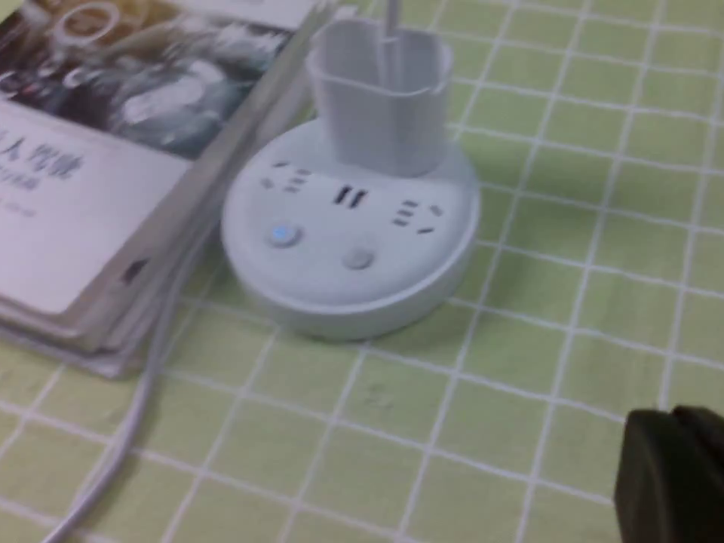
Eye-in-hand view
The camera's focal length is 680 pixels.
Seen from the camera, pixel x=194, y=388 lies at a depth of 13.4 inches.
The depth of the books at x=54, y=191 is 14.5 inches.
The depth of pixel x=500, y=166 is 15.8 inches.
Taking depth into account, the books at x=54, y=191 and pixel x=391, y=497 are 9.1 inches apart.
